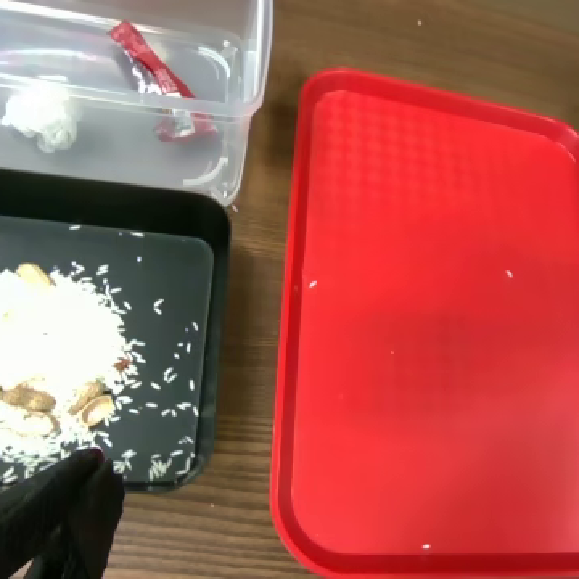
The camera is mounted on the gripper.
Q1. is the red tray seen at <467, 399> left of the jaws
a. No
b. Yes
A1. a. No

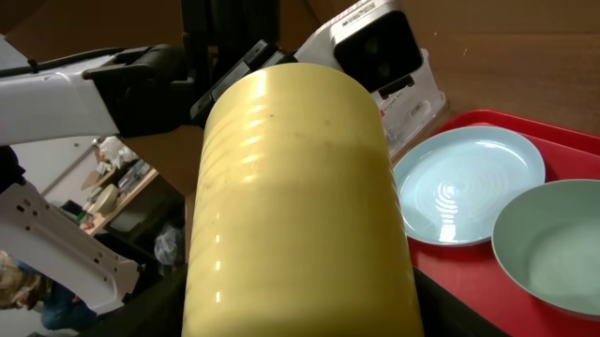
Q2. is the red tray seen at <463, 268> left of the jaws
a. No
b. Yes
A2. a. No

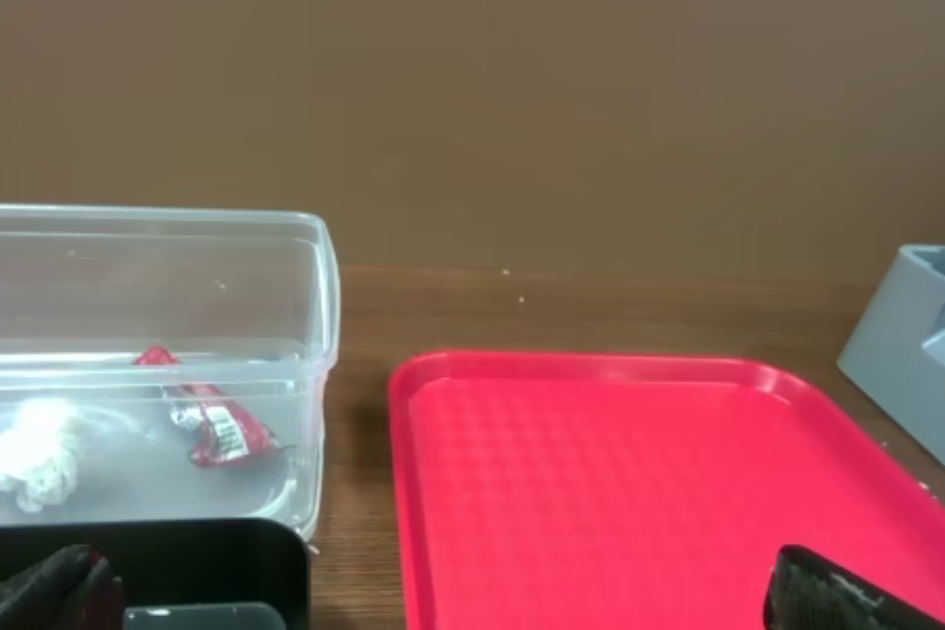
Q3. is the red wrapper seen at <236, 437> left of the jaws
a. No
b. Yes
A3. b. Yes

